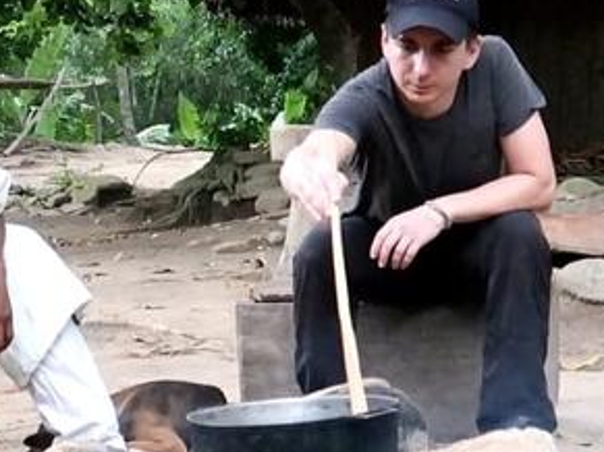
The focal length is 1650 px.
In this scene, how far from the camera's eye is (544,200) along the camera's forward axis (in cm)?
342

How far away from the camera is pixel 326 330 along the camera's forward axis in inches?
138

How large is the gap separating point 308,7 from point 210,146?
645 cm

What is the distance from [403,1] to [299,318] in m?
0.74

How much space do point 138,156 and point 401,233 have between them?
52.3 ft

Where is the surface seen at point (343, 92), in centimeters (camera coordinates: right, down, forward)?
(9, -28, 348)

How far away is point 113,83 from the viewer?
2331 cm

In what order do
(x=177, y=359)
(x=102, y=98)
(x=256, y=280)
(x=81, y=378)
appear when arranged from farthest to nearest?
(x=102, y=98)
(x=256, y=280)
(x=177, y=359)
(x=81, y=378)

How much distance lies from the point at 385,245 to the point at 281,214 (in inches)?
264

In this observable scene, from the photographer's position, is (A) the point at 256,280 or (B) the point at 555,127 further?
(B) the point at 555,127

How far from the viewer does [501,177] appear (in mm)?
3500

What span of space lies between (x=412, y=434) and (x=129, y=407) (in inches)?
35.2

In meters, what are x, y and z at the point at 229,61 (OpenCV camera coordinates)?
(-1.01, -2.29, 22.85)

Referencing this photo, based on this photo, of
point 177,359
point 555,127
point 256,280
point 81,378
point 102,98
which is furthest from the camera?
point 102,98

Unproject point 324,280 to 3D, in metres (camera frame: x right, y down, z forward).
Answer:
(0.05, 0.12, 3.47)

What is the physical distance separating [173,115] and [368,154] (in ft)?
67.7

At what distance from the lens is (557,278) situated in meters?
6.43

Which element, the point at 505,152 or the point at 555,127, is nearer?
the point at 505,152

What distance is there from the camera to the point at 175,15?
75.2 ft

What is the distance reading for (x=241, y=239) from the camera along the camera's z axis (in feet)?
30.4

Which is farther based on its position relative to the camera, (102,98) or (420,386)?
(102,98)

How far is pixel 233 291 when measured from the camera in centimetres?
756

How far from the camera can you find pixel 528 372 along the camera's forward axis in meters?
3.27
